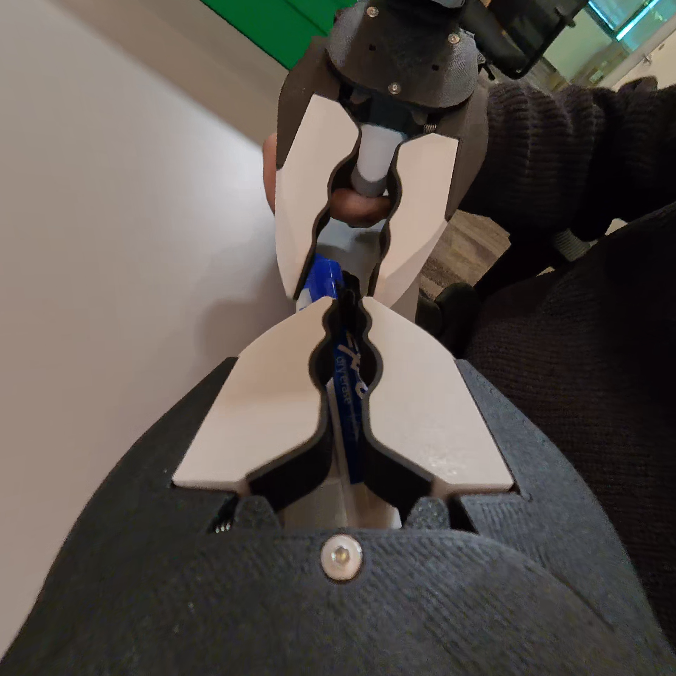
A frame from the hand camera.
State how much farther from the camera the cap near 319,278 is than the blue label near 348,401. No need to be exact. It's 24 millimetres deeper.
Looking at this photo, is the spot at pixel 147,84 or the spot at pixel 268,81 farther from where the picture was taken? The spot at pixel 268,81 is farther.
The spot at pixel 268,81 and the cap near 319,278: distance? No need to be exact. I get 281 millimetres.
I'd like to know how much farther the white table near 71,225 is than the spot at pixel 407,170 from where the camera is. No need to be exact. It's 36 millimetres deeper.
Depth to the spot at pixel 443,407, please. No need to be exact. About 80 millimetres.
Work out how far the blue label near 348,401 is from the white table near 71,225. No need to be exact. It comes to 176 millimetres.
